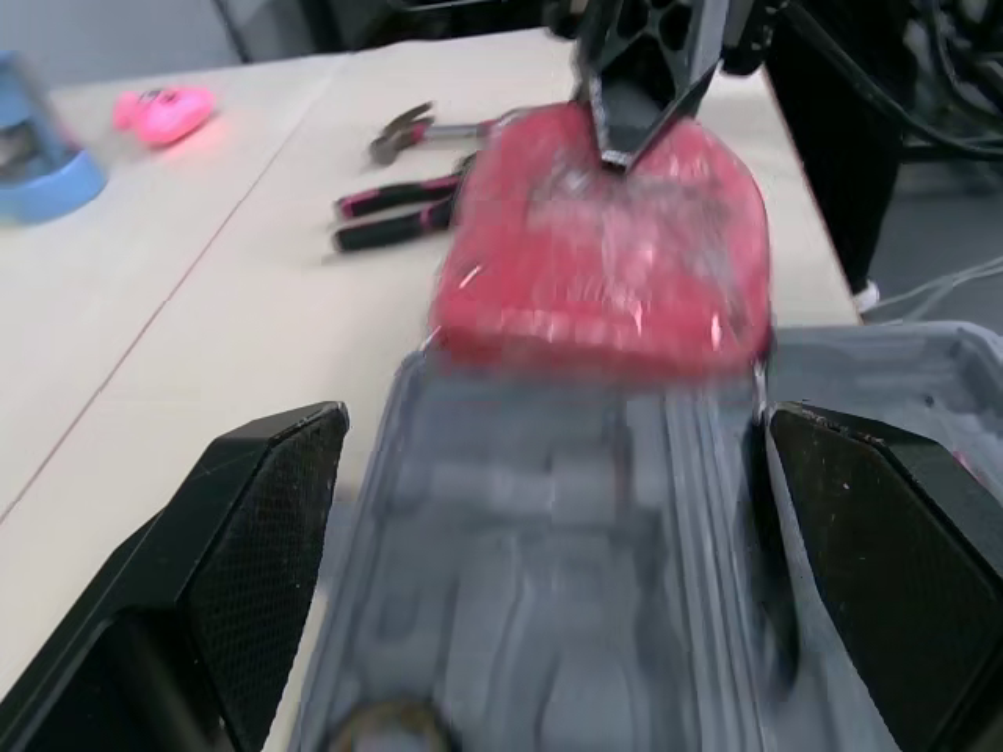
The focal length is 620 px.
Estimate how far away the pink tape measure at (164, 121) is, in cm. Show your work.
True size ≈ 4.8 cm
Edges: (161, 90), (167, 144)
Apparent size = sqrt((167 - 161)^2 + (144 - 90)^2) = 54 px
Distance from the camera = focal length * true size / apparent size = 620 * 4.8 / 54 = 55.1 cm
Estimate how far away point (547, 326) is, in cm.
10.8
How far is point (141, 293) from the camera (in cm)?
39.4
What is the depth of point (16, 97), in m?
0.45
